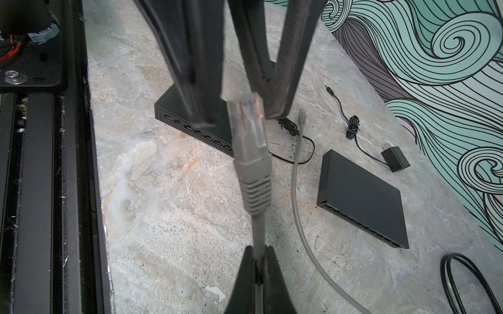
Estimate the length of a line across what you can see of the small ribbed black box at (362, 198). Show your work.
Physical size ≈ 16.3 cm
Endpoints: (320, 175), (404, 221)
Apparent size = √((404 - 320)² + (221 - 175)²) = 96 px
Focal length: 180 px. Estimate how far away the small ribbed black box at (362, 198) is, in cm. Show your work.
Distance from the camera = focal length · physical size / apparent size = 180 · 16.3 / 96 = 30.6 cm
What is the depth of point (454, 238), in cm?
37.9
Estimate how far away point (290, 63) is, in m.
0.06
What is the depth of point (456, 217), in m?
0.42
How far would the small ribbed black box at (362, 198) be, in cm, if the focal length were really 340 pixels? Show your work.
Distance from the camera = focal length · physical size / apparent size = 340 · 16.3 / 96 = 57.7 cm
